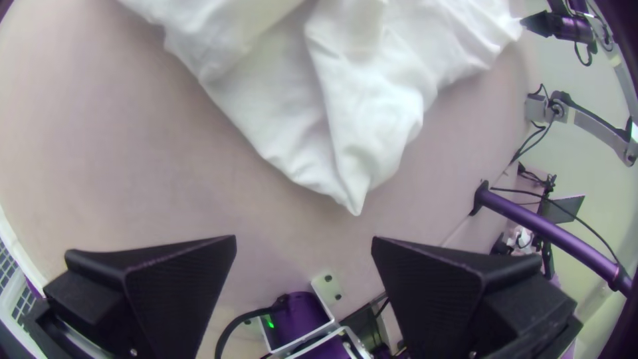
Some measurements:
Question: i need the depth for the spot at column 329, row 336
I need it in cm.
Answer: approx. 15.8 centimetres

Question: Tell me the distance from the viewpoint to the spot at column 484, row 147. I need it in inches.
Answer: approx. 11.0 inches

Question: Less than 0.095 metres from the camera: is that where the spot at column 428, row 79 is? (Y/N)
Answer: N

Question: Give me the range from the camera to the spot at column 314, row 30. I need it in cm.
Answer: approx. 12.4 centimetres

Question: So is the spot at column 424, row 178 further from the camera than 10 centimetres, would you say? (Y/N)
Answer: Y

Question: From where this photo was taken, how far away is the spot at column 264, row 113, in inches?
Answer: approx. 5.7 inches

